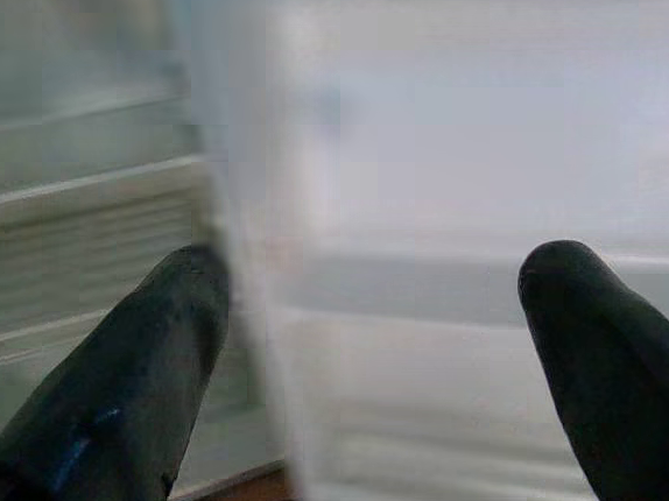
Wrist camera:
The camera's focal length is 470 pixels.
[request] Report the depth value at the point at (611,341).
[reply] Somewhere near 0.070 metres.
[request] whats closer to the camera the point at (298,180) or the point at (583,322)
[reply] The point at (583,322), I think.
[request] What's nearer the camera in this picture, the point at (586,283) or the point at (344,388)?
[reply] Pretty sure it's the point at (586,283).
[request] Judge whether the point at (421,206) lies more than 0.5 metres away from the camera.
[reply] no
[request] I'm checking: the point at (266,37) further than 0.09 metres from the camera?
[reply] yes
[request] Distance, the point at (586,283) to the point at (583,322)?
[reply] Roughly 0.008 metres in a straight line.
